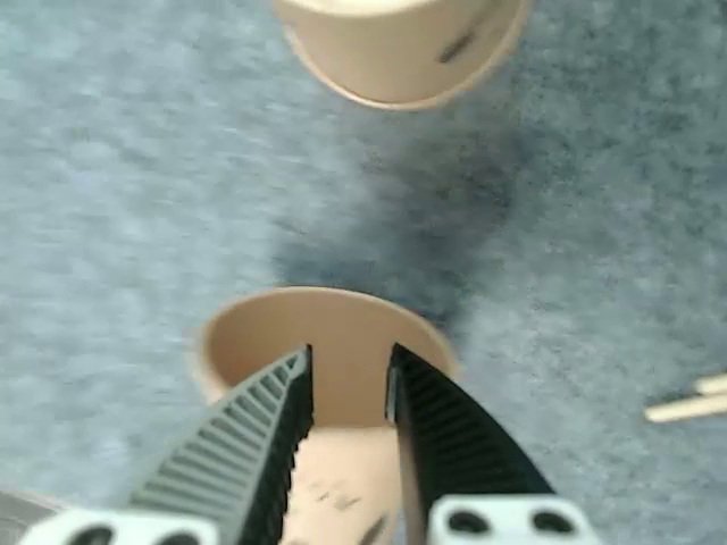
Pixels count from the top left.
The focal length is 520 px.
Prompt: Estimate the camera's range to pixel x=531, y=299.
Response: around 18.2 centimeters

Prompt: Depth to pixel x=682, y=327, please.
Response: around 18.0 centimeters

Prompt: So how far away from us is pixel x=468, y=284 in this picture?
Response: around 18.4 centimeters

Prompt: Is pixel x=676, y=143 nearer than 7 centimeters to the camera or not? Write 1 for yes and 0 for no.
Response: 0

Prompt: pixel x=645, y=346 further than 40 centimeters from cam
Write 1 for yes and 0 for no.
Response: 0

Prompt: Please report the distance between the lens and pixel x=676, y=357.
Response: around 18.5 centimeters

